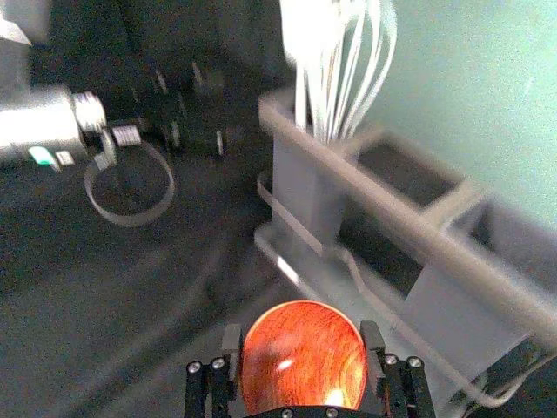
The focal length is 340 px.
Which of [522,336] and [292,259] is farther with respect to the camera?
[292,259]

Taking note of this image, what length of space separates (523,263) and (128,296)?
1.017 ft

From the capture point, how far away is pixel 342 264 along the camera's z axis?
34.1cm

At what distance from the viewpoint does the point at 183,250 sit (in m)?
0.359

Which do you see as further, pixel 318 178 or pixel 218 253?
pixel 218 253

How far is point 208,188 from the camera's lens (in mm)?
429

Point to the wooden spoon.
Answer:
[304,349]

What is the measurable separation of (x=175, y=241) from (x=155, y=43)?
535 millimetres

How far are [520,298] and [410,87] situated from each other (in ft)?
2.364

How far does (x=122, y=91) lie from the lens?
1.084 ft

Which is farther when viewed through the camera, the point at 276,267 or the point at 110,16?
the point at 110,16

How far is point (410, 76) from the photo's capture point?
75.5 centimetres

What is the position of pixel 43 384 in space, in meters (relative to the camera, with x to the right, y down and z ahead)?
(-0.181, 0.135, 0.263)

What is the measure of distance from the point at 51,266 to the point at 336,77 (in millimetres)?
319

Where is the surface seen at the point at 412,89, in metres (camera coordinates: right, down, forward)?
(0.303, -0.271, 0.766)

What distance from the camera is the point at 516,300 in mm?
152

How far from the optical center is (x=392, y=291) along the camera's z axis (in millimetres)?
341

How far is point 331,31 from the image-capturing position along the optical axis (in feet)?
0.681
